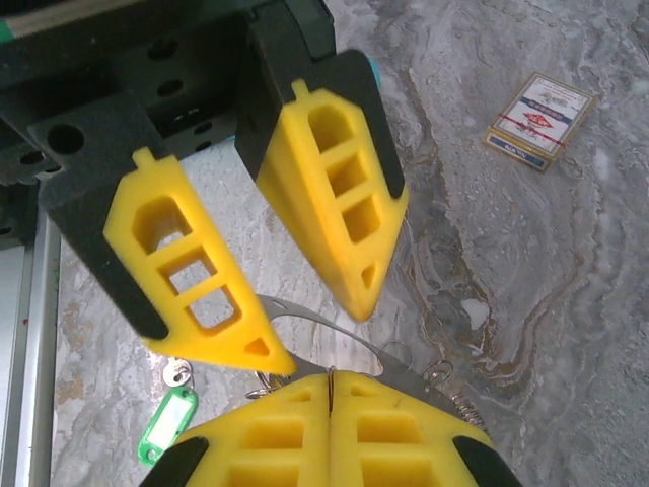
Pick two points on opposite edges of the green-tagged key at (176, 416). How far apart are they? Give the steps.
Real size ≈ 2.4 cm
Endpoints: (156, 410), (190, 421)
Size in pixels = √((190 - 156)² + (421 - 410)²) = 36 px
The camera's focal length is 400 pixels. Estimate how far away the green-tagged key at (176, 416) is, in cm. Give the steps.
Distance = focal length × real size / size in pixels = 400 × 2.4 / 36 = 26.7 cm
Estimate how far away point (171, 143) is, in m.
0.123
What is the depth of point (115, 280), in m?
0.080
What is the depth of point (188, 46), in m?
0.088
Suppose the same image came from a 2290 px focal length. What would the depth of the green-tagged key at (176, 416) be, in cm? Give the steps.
Distance = focal length × real size / size in pixels = 2290 × 2.4 / 36 = 152.7 cm
